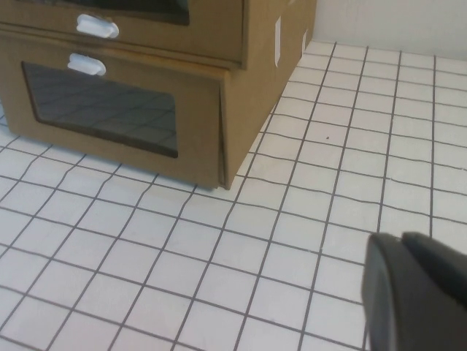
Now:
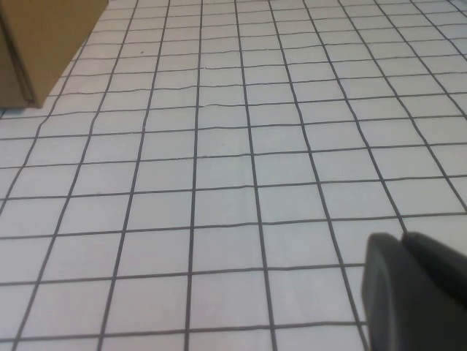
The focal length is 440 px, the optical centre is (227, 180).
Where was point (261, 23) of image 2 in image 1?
[460, 125]
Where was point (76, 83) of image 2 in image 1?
[262, 165]
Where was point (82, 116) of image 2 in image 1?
[265, 213]
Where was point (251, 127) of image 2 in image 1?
hidden
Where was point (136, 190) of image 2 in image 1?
[307, 330]
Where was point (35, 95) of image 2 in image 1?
[227, 178]
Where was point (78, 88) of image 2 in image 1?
[263, 172]
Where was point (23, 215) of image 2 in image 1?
[206, 325]
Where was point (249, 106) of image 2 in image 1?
hidden
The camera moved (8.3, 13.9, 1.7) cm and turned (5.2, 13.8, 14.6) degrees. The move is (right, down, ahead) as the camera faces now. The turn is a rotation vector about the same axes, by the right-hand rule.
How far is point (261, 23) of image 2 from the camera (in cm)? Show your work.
Same point in image 1: (460, 125)
Lens distortion: small
With the camera's turn undone = (460, 125) rotated by (-5.2, -13.8, -14.6) degrees = (323, 129)
Shift in y = 129 - 23 = 106 px
Pixels from centre = 129 - 180 = -51 px
Depth = (focal length * move down - pixels from centre * move ahead) / shift = (440 * 13.9 - (-51) * 1.7) / 106 = (6116 - (-86.7)) / 106 = 6202.7 / 106 = 58.5 cm
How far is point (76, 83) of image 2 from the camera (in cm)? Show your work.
Same point in image 1: (262, 165)
Lens distortion: small
With the camera's turn undone = (262, 165) rotated by (-5.2, -13.8, -14.6) degrees = (157, 210)
Shift in y = 210 - 83 = 127 px
Pixels from centre = 210 - 180 = 30 px
Depth = (focal length * move down - pixels from centre * move ahead) / shift = (440 * 13.9 - 30 * 1.7) / 127 = (6116 - 51) / 127 = 6065 / 127 = 47.8 cm
